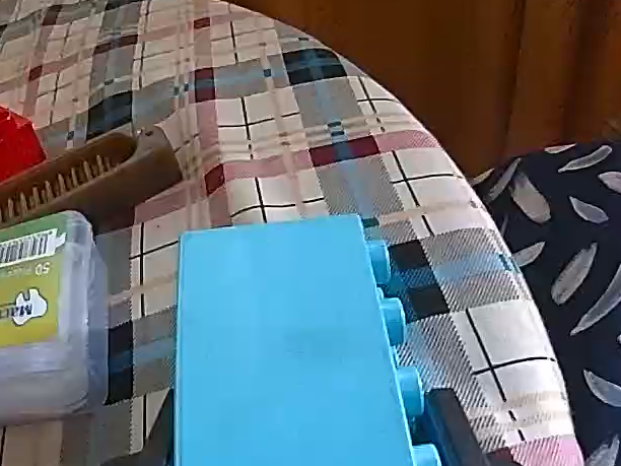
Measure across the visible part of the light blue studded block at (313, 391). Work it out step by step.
Physical span ≈ 4.2 cm
Edge pixels: (172, 407), (419, 380)
Span in pixels = sqrt((419 - 172)^2 + (407 - 380)^2) = 248 px
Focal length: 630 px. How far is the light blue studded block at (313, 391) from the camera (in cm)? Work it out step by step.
Depth = focal length * physical span / span in pixels = 630 * 4.2 / 248 = 10.7 cm
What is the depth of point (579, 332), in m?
0.226
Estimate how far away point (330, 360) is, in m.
0.106
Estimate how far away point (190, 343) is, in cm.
11.1
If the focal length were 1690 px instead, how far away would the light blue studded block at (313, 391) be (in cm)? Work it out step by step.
Depth = focal length * physical span / span in pixels = 1690 * 4.2 / 248 = 28.6 cm
